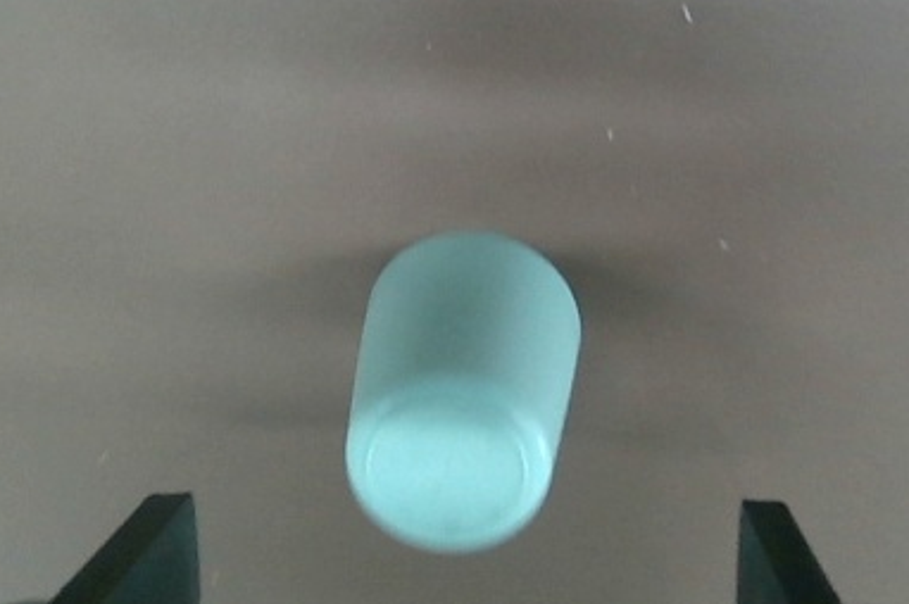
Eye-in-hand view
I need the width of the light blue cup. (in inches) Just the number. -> 2.4
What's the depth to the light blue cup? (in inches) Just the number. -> 10.7
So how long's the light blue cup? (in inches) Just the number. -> 4.1
